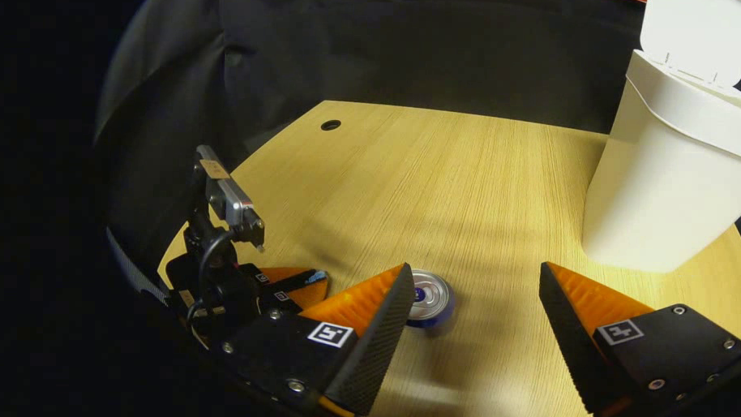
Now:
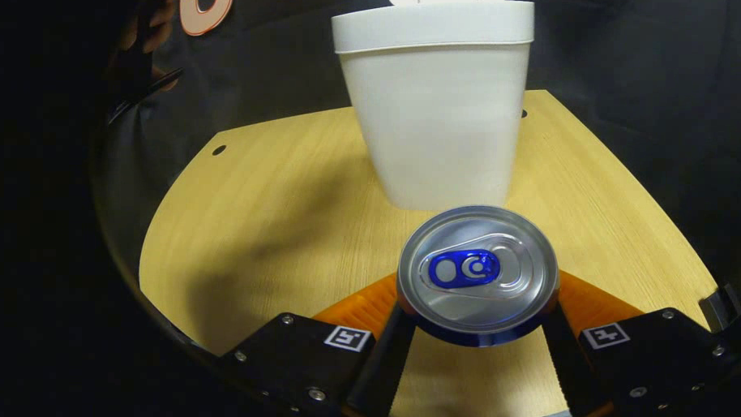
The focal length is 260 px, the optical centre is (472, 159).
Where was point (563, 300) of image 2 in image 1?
on the gripper
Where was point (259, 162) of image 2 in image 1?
[399, 160]
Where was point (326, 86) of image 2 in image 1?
[483, 87]
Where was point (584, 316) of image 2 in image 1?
on the gripper
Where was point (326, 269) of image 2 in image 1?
[525, 319]
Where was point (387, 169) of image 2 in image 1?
[621, 230]
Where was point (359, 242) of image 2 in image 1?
hidden
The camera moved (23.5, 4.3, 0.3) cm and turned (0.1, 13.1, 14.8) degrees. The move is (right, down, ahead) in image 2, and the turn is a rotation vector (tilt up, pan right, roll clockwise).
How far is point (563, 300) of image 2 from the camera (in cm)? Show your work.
Match in image 1: it moves with the camera, so can't triangulate
Depth by eye ≈ 10.0 cm
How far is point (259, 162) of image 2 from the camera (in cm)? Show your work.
Match in image 1: (399, 160)
Lens distortion: too large to triangulate
Depth by eye ≈ 43.6 cm
